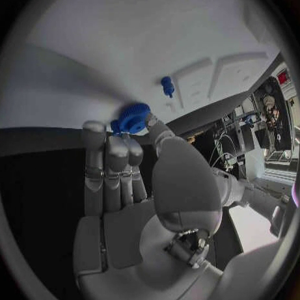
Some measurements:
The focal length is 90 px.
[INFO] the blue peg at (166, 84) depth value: 9cm.
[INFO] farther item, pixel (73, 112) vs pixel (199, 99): Pixel (199, 99).
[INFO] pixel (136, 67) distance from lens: 7cm.
